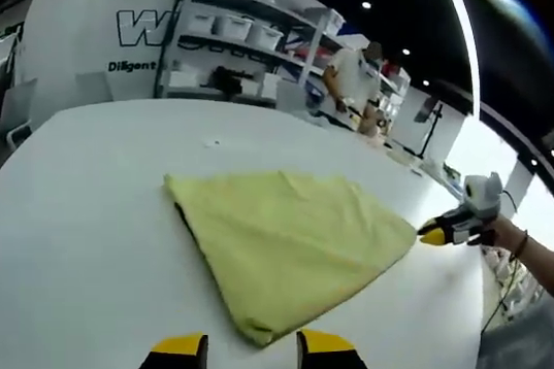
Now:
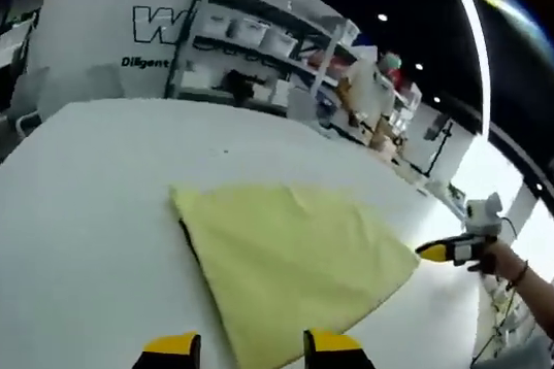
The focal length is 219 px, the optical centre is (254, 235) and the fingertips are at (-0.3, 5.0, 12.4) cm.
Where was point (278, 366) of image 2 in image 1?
[281, 336]
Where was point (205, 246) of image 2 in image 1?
[202, 228]
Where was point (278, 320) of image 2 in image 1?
[279, 293]
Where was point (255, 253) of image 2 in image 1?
[252, 230]
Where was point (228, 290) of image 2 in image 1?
[227, 266]
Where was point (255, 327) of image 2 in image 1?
[255, 299]
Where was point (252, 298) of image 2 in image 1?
[251, 271]
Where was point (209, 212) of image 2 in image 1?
[205, 198]
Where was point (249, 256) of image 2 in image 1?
[246, 233]
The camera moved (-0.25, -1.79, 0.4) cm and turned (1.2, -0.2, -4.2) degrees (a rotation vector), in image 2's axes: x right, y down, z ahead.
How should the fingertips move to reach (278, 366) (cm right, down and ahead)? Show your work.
Same point in image 1: (281, 336)
Lens distortion: too large to triangulate
Estimated depth ≈ 14.0 cm
Right of the camera ≈ 1.7 cm
Down from the camera ≈ 9.6 cm
Offset = (right, down, depth) - fingertips = (1.7, 9.6, 14.0) - (-0.3, 5.0, 12.4) = (2.0, 4.6, 1.6) cm
Between the fingers? no
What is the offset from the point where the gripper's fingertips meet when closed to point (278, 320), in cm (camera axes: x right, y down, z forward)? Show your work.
Same point in image 1: (279, 293)
Lens distortion: too large to triangulate
Estimated depth ≈ 17.0 cm
Right of the camera ≈ 1.9 cm
Down from the camera ≈ 6.9 cm
Offset = (right, down, depth) - fingertips = (1.9, 6.9, 17.0) - (-0.3, 5.0, 12.4) = (2.2, 1.9, 4.6) cm
Between the fingers? no
